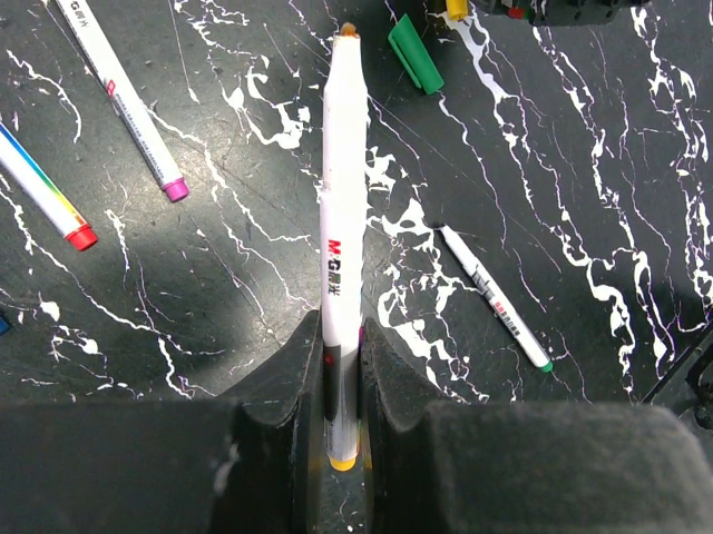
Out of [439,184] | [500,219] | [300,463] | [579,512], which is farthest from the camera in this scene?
[500,219]

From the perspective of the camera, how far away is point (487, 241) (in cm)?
27.3

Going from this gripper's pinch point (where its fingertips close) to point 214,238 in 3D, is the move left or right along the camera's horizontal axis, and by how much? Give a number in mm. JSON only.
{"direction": "left", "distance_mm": 62}

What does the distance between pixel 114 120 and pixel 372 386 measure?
170 millimetres

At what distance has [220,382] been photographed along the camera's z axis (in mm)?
213

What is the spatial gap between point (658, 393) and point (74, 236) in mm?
426

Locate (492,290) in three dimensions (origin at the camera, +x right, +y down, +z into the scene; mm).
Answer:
(88, 13, 267)

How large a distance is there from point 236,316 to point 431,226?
12.1 centimetres

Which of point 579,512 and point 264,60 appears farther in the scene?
point 264,60

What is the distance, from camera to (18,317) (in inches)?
7.01

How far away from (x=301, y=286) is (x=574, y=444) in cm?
19.9

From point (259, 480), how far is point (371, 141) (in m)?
0.207

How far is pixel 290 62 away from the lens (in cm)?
21.6

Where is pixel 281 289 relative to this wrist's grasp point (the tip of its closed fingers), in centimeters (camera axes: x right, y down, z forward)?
(-3.2, -0.9, 7.3)

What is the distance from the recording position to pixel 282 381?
0.089m

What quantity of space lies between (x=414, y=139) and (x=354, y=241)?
0.173 metres

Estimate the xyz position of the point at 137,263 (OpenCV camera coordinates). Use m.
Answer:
(-0.095, -0.003, 0.195)

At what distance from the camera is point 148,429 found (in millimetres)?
33

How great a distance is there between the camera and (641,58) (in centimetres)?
31.9

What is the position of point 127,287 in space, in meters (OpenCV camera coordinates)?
(-0.099, 0.008, 0.194)

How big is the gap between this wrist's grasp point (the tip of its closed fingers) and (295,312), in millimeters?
81

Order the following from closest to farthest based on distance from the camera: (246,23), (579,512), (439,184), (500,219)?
(579,512) < (246,23) < (439,184) < (500,219)

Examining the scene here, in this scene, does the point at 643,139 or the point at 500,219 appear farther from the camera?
the point at 643,139

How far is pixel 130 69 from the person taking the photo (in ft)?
0.617

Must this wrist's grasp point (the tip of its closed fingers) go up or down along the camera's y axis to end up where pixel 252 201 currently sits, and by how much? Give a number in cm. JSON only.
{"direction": "up", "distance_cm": 5.2}

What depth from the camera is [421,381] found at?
0.090 m
